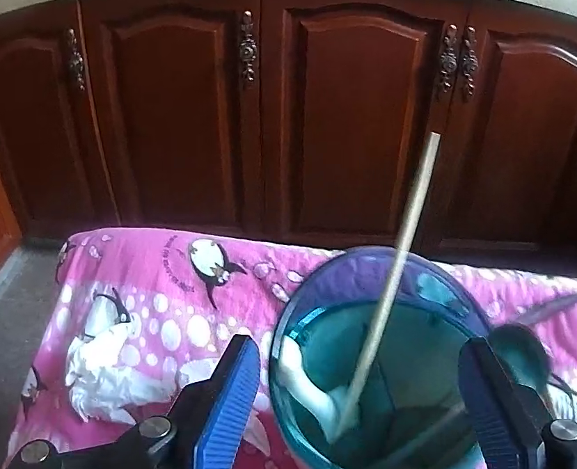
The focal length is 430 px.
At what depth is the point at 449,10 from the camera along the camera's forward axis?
2.288 ft

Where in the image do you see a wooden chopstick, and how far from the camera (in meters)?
[399,271], 0.218 meters

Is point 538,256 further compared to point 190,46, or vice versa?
point 538,256

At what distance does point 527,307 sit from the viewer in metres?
0.31

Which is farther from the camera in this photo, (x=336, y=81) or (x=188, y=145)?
(x=188, y=145)

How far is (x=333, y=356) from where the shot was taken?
0.23 metres

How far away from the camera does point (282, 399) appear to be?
184 millimetres

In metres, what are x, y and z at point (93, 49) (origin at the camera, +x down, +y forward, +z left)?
(-0.399, 0.813, 0.441)

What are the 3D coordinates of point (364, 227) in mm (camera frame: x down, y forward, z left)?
(-18, 1051, -187)

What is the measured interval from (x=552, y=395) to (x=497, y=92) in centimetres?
70.1

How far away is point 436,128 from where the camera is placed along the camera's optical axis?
2.816 ft

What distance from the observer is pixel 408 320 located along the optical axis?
0.23 m

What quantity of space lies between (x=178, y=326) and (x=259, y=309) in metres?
0.07

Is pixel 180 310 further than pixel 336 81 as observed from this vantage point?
No

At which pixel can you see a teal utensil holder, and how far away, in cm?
[385, 403], 21.9 cm

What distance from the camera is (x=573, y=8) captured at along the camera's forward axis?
0.62m

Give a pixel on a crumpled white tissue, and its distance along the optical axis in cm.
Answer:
[113,378], 27.4 cm

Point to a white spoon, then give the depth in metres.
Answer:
(305, 382), 0.200 metres

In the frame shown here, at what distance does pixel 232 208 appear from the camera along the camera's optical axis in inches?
41.44

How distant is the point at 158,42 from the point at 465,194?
77.4 cm

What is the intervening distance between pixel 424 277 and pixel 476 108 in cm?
73.2
